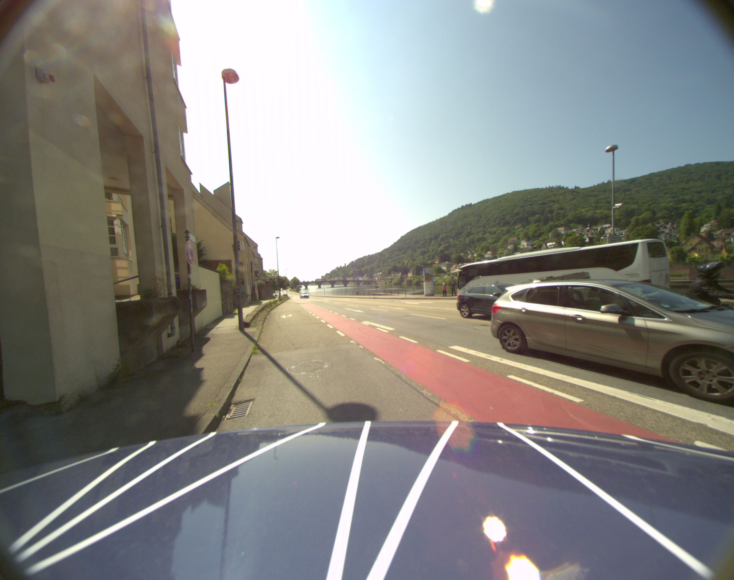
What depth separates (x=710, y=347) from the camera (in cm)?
304

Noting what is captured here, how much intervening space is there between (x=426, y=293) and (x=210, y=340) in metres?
28.0

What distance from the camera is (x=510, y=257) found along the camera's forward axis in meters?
19.3

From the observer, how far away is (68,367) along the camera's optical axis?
3377 millimetres

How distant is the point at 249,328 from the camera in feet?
36.8

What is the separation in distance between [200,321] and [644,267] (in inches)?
829

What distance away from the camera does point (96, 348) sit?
13.1 ft

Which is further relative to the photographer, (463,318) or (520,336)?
(463,318)

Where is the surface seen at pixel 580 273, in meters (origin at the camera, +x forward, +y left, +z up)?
(15.24, -12.57, 1.11)

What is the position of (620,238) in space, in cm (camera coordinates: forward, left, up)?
(1759, -1724, 374)

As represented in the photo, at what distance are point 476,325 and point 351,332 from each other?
194 inches

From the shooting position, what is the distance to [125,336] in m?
4.58

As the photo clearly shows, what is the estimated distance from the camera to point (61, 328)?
130 inches

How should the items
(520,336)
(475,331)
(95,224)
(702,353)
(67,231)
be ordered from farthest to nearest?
1. (475,331)
2. (520,336)
3. (95,224)
4. (67,231)
5. (702,353)

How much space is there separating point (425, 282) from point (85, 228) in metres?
32.1

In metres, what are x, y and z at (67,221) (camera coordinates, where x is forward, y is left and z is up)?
(3.54, 4.14, 0.98)

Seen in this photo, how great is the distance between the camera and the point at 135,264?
6079 mm

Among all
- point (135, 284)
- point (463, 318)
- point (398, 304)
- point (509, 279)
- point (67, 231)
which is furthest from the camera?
point (398, 304)

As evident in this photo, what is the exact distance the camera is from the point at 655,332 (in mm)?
3519

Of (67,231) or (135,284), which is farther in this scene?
(135,284)

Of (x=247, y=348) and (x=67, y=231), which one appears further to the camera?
(x=247, y=348)

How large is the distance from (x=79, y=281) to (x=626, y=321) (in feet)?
26.3

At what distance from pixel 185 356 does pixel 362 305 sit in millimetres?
19135
